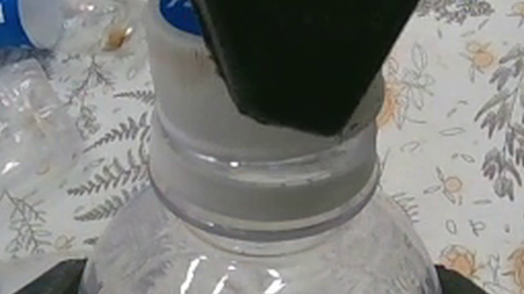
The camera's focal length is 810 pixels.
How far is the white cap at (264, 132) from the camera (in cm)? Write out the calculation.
True span ~ 3.2 cm
Endpoints: (152, 76), (371, 186)
Span in the image = sqrt((371 - 152)**2 + (186 - 76)**2) = 245 px
Depth = focal length * true span / span in the image = 810 * 3.2 / 245 = 10.6 cm
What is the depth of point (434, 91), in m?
0.461
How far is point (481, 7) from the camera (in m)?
0.492
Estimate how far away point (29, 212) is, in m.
0.460
